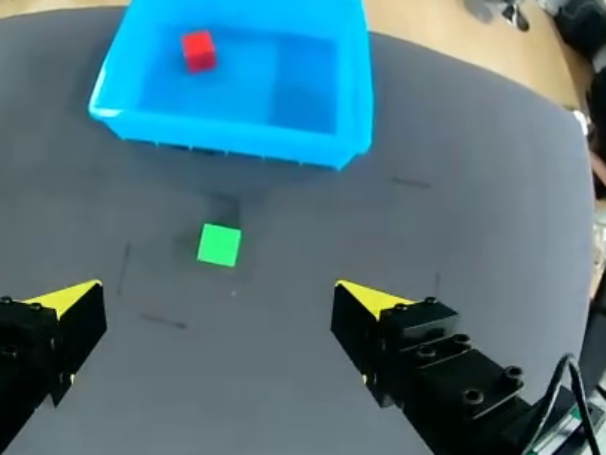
distance camera to the surface at (360, 218):
12 inches
depth of the surface at (381, 172):
12 inches
more distant: the surface at (81, 27) or the surface at (393, 352):
the surface at (81, 27)
distance camera to the green cube seen at (220, 243):
10 inches
the surface at (299, 251) depth estimate:
11 inches
